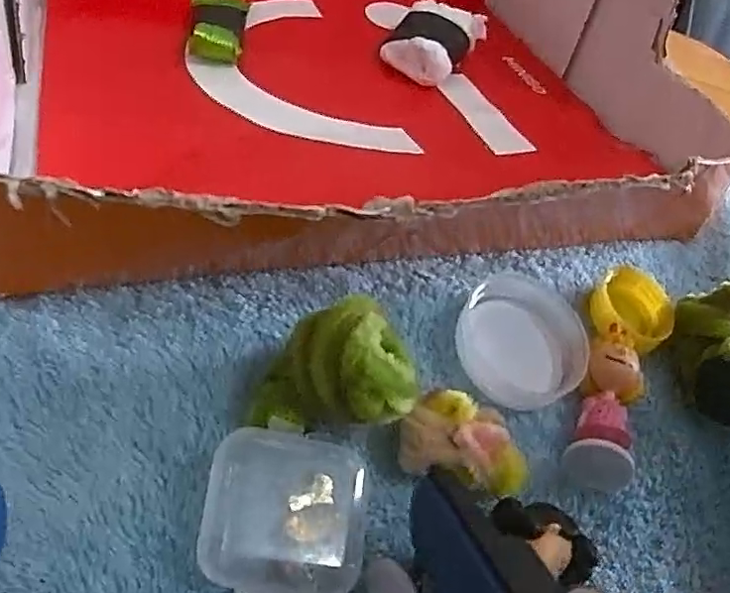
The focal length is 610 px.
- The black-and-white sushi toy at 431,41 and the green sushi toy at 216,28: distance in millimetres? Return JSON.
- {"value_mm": 93}
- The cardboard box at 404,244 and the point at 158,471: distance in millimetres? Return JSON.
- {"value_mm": 92}
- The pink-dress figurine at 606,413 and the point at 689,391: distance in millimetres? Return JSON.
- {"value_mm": 50}
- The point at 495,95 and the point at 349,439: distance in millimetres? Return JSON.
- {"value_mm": 193}
